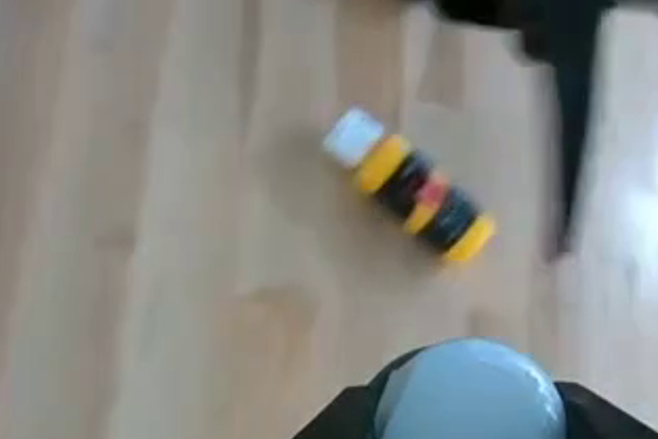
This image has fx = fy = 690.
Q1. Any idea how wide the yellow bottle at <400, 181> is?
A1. Approx. 3.1 cm

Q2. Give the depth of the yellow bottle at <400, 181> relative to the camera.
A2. Approx. 35.9 cm

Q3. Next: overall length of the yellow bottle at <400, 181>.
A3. Approx. 10.0 cm

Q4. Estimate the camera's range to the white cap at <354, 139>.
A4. Approx. 35.7 cm

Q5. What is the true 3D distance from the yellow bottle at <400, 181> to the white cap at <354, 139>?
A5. Approx. 3.2 cm

